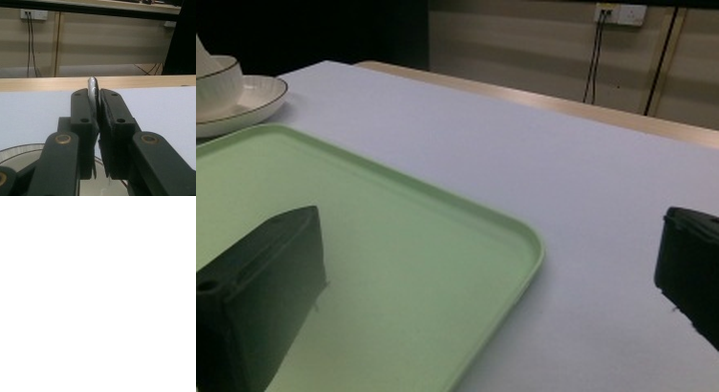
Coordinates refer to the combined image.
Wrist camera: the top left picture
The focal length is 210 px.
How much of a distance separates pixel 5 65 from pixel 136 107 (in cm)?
118.9

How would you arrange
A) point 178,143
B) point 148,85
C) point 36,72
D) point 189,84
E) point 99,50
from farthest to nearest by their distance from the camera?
point 99,50, point 36,72, point 189,84, point 148,85, point 178,143

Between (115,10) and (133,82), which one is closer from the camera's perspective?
(133,82)

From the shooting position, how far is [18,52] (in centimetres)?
132.1

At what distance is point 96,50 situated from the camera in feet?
5.172

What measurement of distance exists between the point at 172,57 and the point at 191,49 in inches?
5.00

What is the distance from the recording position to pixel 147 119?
0.365 m

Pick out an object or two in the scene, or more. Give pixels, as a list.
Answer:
- spoon (92,86)

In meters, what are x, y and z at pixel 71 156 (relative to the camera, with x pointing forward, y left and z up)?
(0.065, 0.009, -0.018)

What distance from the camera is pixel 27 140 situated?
0.268 m

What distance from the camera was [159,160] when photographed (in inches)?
2.52

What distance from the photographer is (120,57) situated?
1.694 meters

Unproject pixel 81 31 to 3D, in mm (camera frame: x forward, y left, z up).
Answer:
(1458, 117, 475)

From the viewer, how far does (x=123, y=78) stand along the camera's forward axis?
546mm

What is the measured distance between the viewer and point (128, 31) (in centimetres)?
159.8

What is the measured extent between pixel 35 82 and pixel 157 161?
1.384 ft

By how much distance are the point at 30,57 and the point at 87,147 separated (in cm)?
140.2

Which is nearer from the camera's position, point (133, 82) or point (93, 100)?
point (93, 100)
